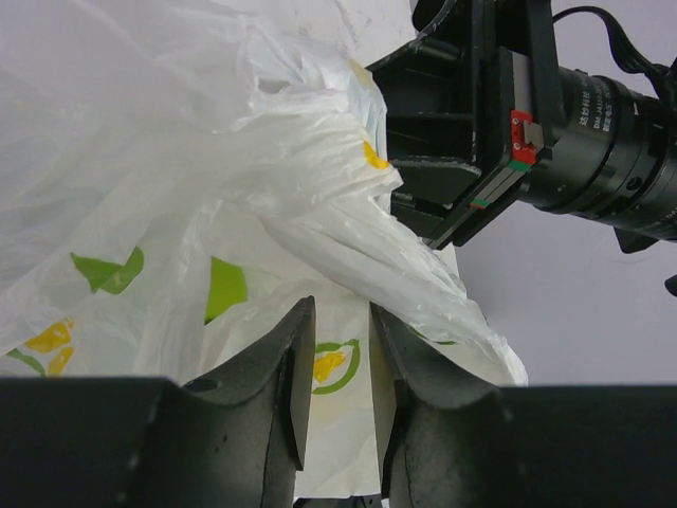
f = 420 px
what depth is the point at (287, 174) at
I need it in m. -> about 0.099 m
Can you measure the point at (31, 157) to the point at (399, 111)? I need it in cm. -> about 11.6 cm
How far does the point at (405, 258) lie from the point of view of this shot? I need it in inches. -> about 4.7 in
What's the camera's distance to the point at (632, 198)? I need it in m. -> about 0.170 m
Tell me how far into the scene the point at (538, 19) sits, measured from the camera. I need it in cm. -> about 15.2 cm
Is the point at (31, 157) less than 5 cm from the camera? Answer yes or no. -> no
